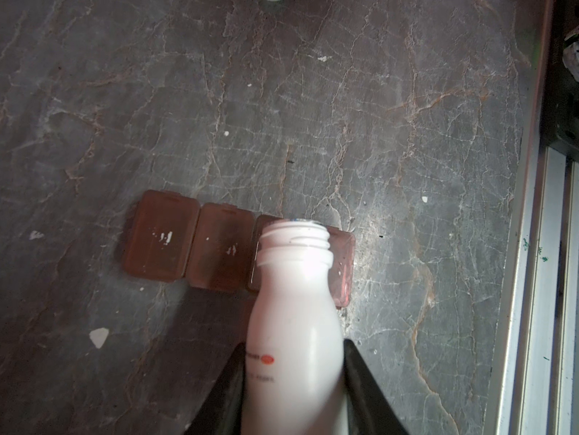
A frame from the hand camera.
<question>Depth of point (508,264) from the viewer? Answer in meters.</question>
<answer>Roughly 0.184 m.</answer>
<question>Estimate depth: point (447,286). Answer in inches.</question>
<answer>Roughly 6.7 in.</answer>
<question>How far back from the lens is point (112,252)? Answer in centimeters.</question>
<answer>Roughly 13.5 cm.</answer>
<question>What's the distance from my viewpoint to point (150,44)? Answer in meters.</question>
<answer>Roughly 0.163 m.</answer>
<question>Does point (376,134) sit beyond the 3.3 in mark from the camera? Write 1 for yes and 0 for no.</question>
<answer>1</answer>
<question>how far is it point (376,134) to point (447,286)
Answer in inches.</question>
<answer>Roughly 4.5 in.</answer>
